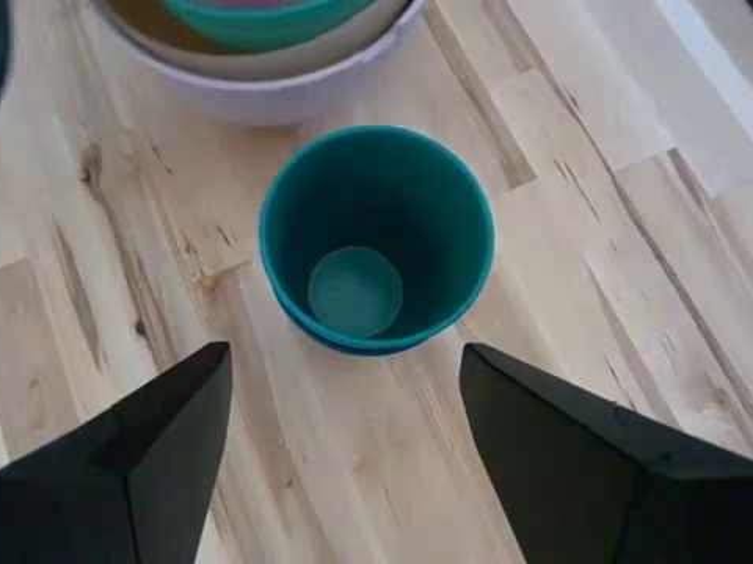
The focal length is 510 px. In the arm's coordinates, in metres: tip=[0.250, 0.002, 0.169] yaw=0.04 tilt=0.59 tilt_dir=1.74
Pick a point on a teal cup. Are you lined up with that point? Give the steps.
Teal cup: pixel (377, 235)
Going straight down, the gripper lands at: (348, 391)
Error right in the image ≈ 0.016 m
Error up in the image ≈ 0.080 m
Image right, in the arm's axes = (cos(yaw), sin(yaw)) = (cos(0.04), sin(0.04)) = (0.999, 0.040)
Image up, in the arm's axes = (-sin(yaw), cos(yaw)) = (-0.040, 0.999)
Move = error right × image right + error up × image up = 0.016 × (0.999, 0.040) + 0.080 × (-0.040, 0.999) = (0.013, 0.081) m
Target = tip + move = (0.250, 0.002) + (0.013, 0.081) = (0.263, 0.083) m
Distance to move = √(0.013² + 0.081²) = 0.082 m
Lined up (within 0.02 m)? 0.082 ≥ 0.02, so no
